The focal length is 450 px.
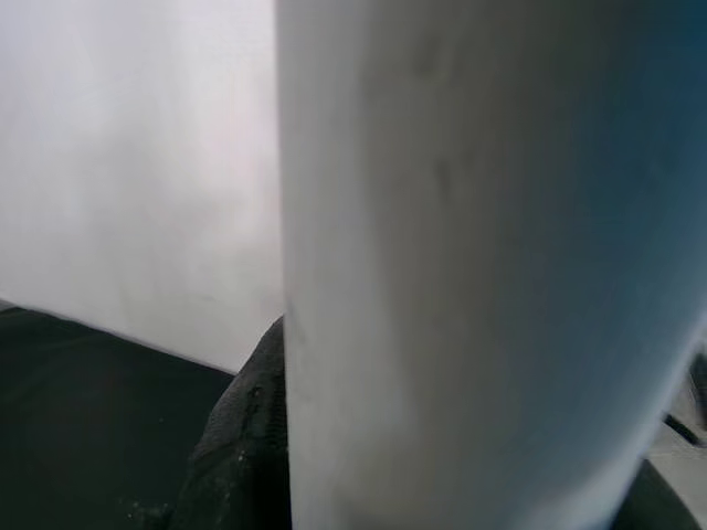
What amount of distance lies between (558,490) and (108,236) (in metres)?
0.45

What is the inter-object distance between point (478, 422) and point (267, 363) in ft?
0.12

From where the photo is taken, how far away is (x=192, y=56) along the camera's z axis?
1.052 ft

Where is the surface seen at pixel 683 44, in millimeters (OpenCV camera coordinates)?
(63, -43, 89)

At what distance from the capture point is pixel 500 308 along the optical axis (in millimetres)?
78

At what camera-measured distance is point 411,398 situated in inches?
2.89

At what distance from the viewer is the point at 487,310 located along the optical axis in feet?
0.26

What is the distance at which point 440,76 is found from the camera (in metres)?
0.09

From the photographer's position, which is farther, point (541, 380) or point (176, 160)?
point (176, 160)

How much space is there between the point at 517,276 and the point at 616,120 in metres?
0.04

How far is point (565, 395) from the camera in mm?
77

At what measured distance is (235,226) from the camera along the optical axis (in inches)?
14.82

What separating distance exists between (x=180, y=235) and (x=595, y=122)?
1.228 feet

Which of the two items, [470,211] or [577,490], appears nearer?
[577,490]

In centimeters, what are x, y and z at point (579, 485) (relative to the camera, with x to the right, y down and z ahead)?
(3.2, 3.2, 6.5)

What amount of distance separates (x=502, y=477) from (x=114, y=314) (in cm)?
49.4

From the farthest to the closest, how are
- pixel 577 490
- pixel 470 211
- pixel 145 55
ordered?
pixel 145 55 → pixel 470 211 → pixel 577 490

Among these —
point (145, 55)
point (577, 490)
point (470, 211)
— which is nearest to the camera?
point (577, 490)

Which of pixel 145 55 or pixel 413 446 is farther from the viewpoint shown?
pixel 145 55

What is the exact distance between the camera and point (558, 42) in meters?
0.08

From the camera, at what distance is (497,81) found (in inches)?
3.39

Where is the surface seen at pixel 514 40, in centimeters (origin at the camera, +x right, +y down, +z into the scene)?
(2.8, -4.2, 8.4)
